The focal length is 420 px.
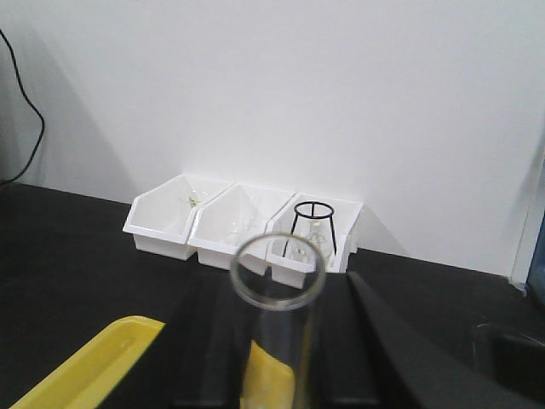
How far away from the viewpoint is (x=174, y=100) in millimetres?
1038

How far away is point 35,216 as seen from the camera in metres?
1.11

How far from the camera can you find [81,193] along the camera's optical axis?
1.25 metres

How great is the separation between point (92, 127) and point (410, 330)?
1.21 meters

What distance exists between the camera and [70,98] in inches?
45.38

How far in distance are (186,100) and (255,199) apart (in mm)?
295

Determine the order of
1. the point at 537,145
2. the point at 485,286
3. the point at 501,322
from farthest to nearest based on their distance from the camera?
the point at 485,286
the point at 537,145
the point at 501,322

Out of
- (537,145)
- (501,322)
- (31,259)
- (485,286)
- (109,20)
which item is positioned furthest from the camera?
(109,20)

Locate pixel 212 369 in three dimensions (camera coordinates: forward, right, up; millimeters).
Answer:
(80, -11, -33)

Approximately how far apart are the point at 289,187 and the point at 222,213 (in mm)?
171

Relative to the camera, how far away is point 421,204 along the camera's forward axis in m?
0.90

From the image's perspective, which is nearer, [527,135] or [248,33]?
[527,135]

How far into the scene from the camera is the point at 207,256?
88.1cm

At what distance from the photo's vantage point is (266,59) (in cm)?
92.0

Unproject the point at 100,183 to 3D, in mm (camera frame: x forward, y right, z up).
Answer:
(1215, -494, 24)

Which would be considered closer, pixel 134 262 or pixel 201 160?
pixel 134 262

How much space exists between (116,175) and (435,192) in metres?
0.83

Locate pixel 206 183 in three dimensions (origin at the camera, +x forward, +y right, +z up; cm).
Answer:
(107.0, -16.7, 2.1)

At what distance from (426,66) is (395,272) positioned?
16.46 inches

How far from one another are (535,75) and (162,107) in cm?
80.2

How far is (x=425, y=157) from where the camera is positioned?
2.849ft

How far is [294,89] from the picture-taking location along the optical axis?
0.92m
